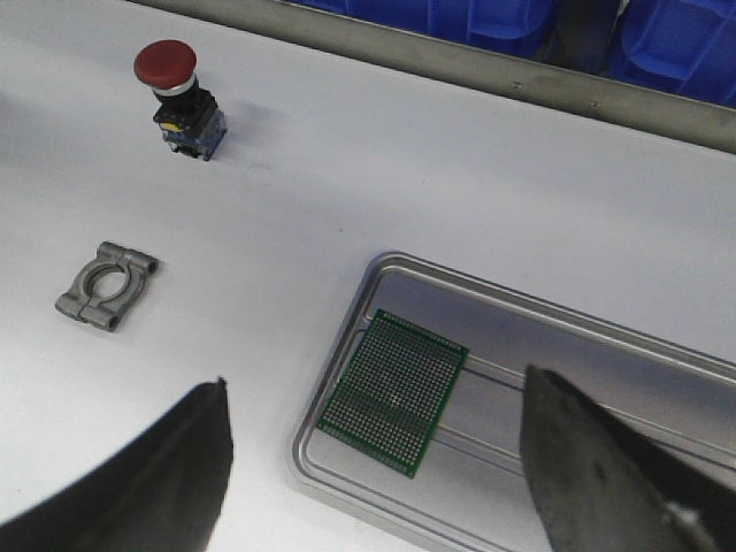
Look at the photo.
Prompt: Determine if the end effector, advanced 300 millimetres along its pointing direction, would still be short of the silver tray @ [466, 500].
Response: no

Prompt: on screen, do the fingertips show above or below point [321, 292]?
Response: below

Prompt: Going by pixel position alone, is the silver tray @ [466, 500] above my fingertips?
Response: no

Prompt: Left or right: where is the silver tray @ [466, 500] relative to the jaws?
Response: right

